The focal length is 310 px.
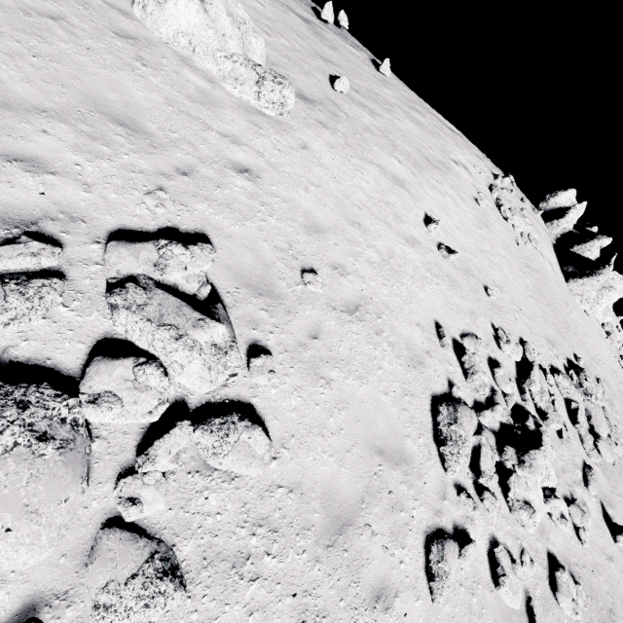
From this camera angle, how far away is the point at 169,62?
7.70m

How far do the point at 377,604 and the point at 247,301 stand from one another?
507 centimetres

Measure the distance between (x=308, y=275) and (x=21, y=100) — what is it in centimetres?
554

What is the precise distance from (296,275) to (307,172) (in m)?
3.75

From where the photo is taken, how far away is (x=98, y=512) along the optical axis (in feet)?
10.9

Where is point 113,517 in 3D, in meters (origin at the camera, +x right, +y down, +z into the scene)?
(-2.14, 2.23, 3.37)

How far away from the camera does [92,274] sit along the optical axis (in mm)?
4383

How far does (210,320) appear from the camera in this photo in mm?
4539

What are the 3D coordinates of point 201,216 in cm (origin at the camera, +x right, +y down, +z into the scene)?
(-211, -181, 594)

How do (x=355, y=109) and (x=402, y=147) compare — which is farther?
(x=402, y=147)

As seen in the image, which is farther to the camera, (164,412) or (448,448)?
(448,448)

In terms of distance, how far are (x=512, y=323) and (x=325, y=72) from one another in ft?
41.3

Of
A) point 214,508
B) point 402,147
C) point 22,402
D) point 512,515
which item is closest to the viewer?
point 22,402

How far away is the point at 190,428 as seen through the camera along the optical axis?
13.2 feet

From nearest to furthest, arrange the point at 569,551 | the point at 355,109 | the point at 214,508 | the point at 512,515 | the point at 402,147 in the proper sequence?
the point at 214,508 → the point at 512,515 → the point at 569,551 → the point at 355,109 → the point at 402,147

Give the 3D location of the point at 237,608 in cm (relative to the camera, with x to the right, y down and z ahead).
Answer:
(-86, 345, 361)

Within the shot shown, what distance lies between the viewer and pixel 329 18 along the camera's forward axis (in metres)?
15.5

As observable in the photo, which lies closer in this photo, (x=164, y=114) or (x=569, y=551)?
(x=164, y=114)

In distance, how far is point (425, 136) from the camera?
16.0 meters

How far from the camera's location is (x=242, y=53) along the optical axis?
9164 millimetres

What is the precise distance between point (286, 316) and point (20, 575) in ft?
14.8

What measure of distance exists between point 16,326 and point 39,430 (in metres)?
1.28

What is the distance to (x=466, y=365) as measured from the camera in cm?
869
